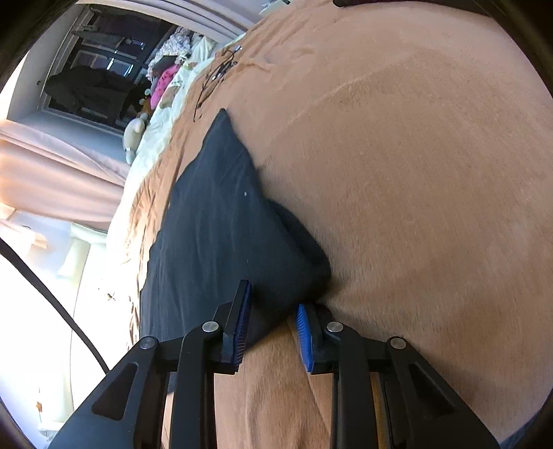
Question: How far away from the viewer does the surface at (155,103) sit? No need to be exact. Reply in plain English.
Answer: From the viewpoint of this photo, the surface at (155,103) is 130 cm away.

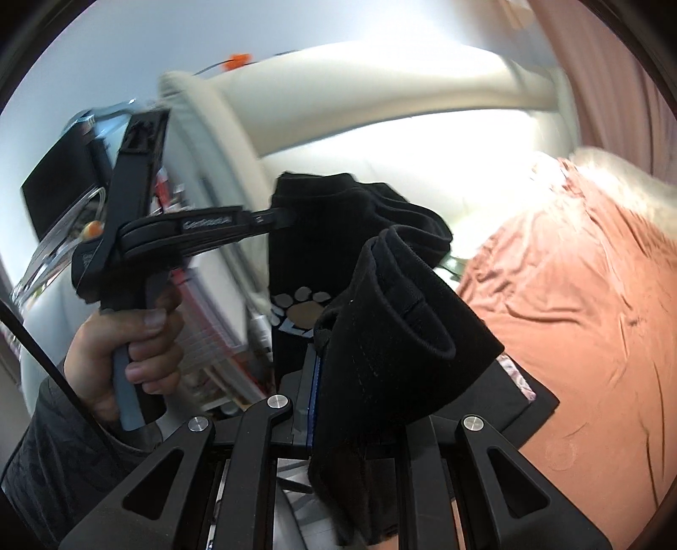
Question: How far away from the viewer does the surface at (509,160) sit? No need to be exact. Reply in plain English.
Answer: From the viewpoint of this photo, the surface at (509,160) is 63 cm away.

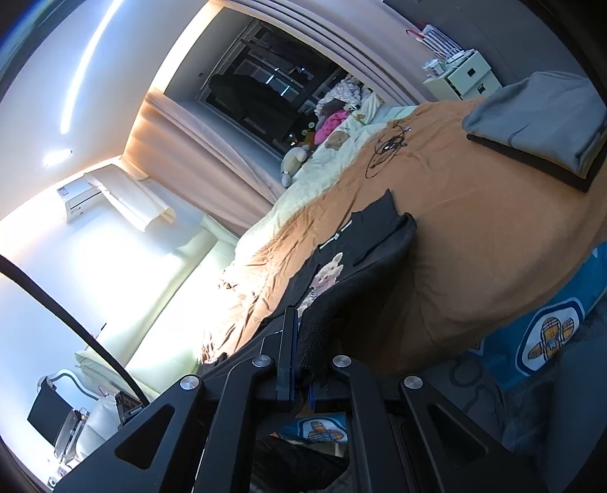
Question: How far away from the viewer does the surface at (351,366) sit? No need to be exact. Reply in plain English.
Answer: From the viewpoint of this photo, the surface at (351,366) is 8 cm away.

